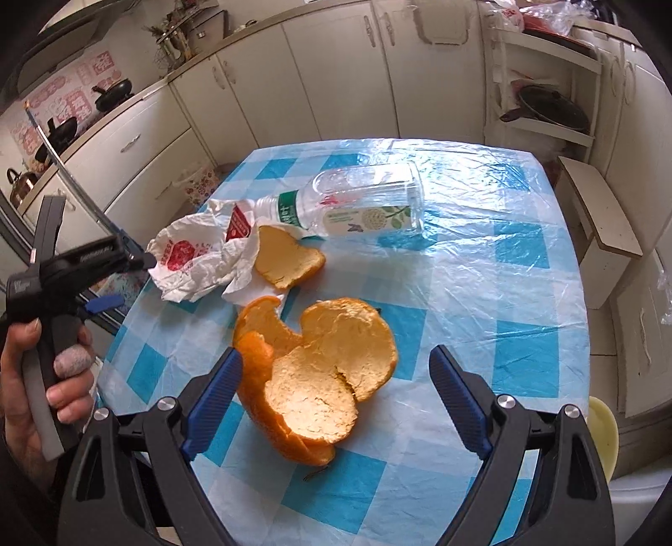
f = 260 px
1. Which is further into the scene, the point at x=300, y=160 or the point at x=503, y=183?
The point at x=300, y=160.
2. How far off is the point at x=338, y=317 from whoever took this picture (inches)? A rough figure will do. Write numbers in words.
Seven inches.
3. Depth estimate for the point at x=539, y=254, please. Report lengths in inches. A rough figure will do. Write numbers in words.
Seven inches.
